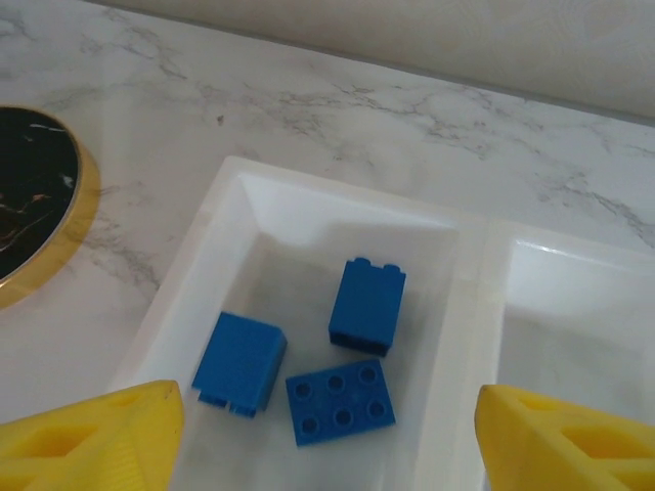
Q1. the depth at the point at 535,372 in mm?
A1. 213 mm

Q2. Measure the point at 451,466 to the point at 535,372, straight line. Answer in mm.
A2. 112 mm

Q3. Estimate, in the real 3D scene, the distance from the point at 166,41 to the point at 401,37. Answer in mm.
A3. 199 mm

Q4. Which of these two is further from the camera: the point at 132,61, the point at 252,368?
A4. the point at 132,61

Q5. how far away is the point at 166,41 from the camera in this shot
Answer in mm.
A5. 342 mm

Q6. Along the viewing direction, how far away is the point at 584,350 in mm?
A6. 217 mm

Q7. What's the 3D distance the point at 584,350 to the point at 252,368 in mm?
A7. 177 mm

